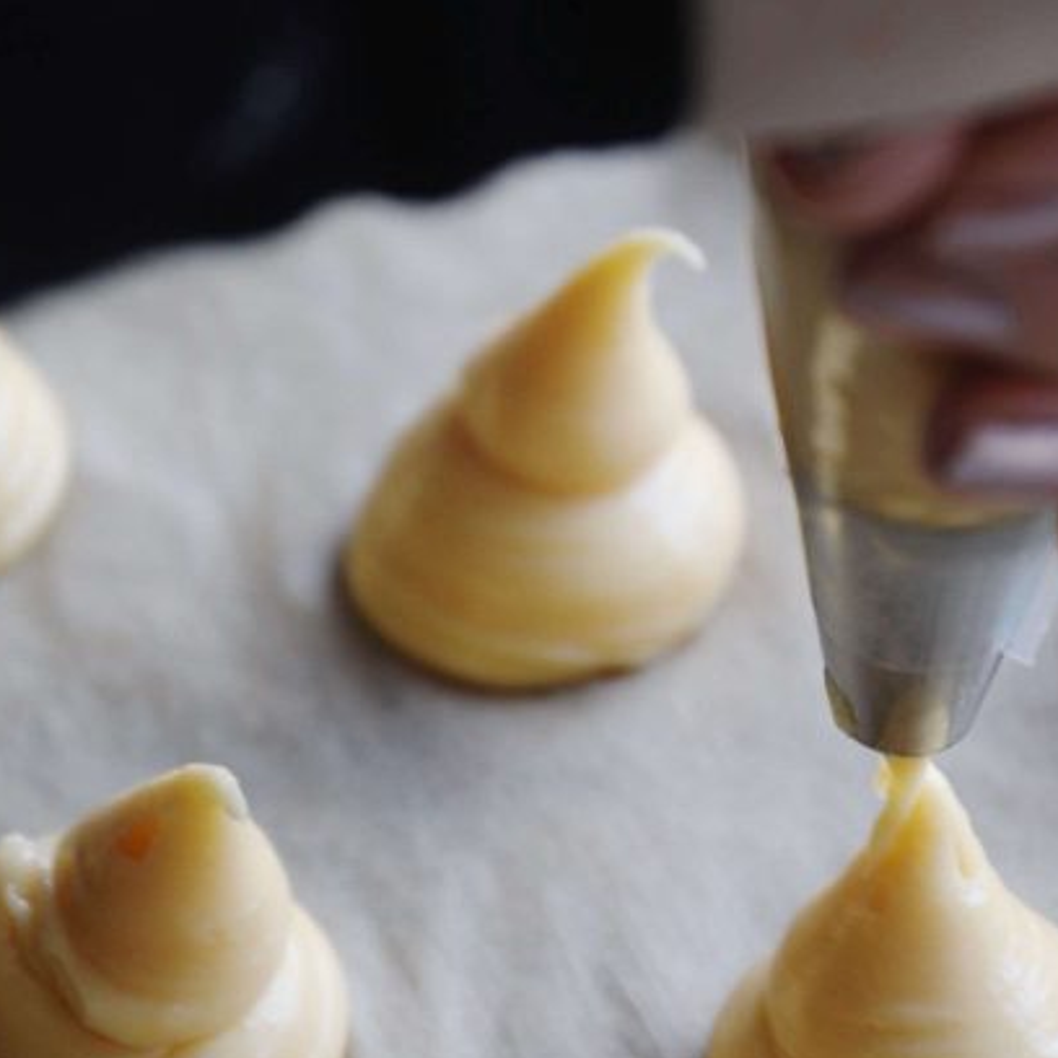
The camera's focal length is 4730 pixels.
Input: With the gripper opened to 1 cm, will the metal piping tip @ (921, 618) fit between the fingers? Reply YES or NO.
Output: NO
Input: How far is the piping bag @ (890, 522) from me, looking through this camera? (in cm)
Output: 35.8 cm
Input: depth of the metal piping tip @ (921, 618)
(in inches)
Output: 14.7 in
